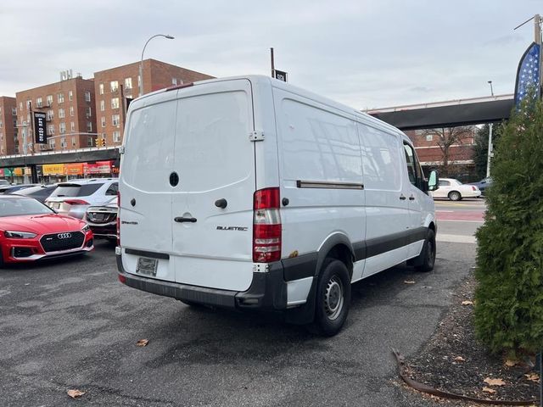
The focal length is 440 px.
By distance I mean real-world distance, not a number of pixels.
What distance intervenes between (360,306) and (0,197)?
7.96 meters

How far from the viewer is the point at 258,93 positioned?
147 inches

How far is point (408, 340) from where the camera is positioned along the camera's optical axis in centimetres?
440

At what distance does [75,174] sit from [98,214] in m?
52.1

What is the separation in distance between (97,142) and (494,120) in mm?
32284

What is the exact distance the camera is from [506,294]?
3.48 m

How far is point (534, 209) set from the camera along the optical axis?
3.38 m

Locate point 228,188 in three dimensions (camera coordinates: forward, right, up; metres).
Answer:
(3.81, -0.37, 0.13)

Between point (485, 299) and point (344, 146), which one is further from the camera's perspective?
point (344, 146)

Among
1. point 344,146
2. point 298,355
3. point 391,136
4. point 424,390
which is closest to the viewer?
point 424,390

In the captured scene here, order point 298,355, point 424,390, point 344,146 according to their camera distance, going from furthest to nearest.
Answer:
point 344,146 → point 298,355 → point 424,390

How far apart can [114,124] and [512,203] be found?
81.3m

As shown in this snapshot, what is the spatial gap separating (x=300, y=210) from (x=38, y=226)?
20.8 ft

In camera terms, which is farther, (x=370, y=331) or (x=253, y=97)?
(x=370, y=331)

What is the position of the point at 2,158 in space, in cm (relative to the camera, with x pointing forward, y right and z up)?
(5841, -3554, 599)

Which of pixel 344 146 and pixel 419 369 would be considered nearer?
pixel 419 369

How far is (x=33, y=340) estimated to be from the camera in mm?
4551

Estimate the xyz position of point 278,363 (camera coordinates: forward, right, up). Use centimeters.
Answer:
(391, 6, -141)

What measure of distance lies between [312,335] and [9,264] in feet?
22.0

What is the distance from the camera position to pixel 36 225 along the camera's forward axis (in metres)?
8.32

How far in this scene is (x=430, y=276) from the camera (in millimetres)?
7297

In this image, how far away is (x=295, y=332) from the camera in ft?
15.2

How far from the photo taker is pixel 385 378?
3.58 meters
